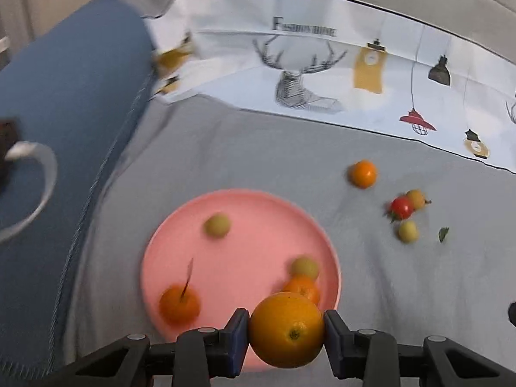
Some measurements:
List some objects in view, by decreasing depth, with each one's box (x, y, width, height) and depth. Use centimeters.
- green-yellow round fruit: [397, 220, 22, 23]; 38.9 cm
- green-yellow round fruit: [204, 213, 27, 26]; 34.1 cm
- pink plate: [141, 189, 200, 153]; 33.3 cm
- green-yellow round fruit: [290, 256, 30, 25]; 32.9 cm

